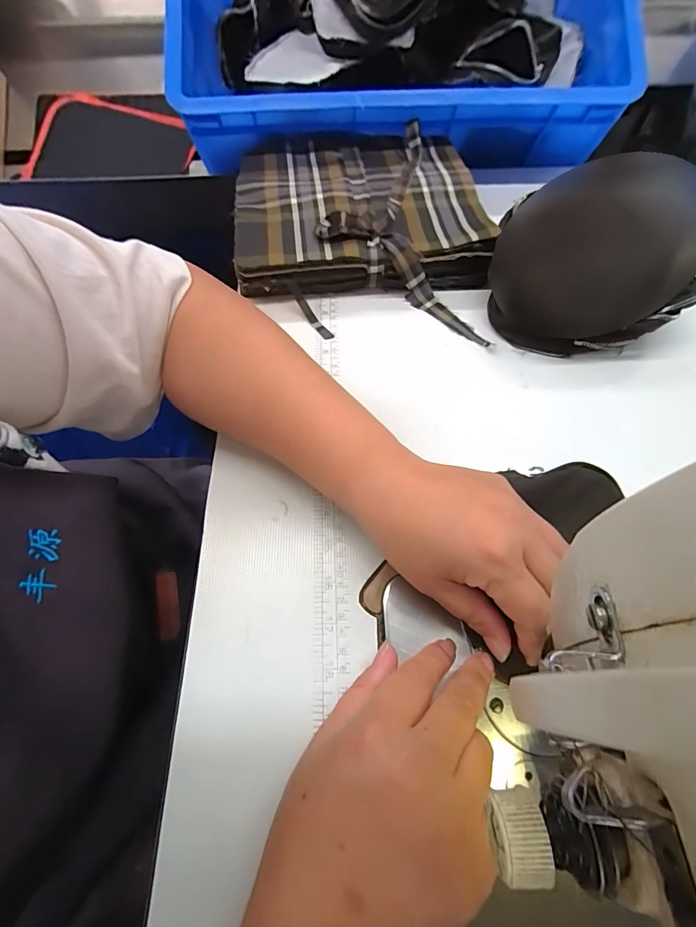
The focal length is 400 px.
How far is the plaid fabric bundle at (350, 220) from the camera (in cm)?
42.2
